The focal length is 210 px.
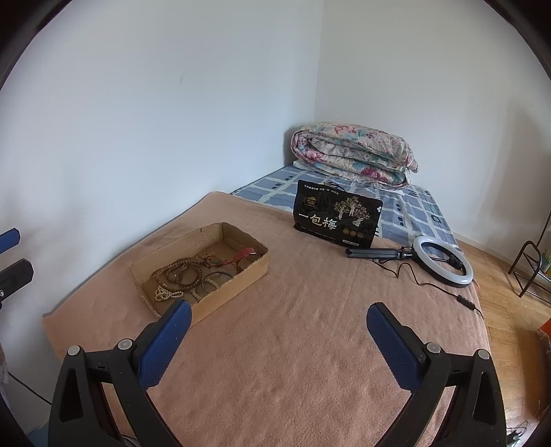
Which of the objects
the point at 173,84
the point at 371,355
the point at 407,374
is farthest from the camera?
the point at 173,84

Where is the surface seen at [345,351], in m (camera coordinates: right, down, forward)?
(0.118, 0.194, 0.314)

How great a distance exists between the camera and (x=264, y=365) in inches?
11.42

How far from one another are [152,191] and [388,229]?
0.803m

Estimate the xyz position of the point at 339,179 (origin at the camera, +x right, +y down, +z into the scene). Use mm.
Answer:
(363, -345, 1156)

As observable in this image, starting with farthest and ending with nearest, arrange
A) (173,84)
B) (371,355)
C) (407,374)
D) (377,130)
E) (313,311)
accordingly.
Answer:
1. (377,130)
2. (173,84)
3. (313,311)
4. (371,355)
5. (407,374)

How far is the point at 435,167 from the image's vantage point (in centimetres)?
122.5

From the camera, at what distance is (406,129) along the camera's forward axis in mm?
1204

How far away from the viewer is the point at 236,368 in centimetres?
28.1

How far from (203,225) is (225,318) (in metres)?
0.337

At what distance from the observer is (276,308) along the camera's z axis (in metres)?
0.391

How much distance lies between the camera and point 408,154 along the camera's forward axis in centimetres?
91.5

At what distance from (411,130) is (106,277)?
1860 millimetres

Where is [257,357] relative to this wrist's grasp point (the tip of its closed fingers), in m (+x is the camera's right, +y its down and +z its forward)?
(-0.033, 0.154, 0.171)

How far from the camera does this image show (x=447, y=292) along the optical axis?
1.402 feet

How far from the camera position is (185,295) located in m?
0.384

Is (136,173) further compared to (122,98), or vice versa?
(136,173)

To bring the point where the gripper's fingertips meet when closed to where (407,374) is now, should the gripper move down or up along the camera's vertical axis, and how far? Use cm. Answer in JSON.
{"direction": "down", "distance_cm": 1.9}

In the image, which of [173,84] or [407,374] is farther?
[173,84]

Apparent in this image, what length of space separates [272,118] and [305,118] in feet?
1.618

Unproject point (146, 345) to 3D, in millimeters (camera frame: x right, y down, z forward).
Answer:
(-54, 44, 67)

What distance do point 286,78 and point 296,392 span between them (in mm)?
1318

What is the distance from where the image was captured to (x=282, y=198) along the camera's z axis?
2.728ft

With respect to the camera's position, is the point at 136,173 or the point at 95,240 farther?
the point at 136,173

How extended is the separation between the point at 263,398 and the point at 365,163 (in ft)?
3.904

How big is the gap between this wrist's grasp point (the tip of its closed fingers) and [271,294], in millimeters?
299

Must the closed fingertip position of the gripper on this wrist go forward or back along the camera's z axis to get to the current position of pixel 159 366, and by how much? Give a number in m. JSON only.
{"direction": "back", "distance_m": 0.059}
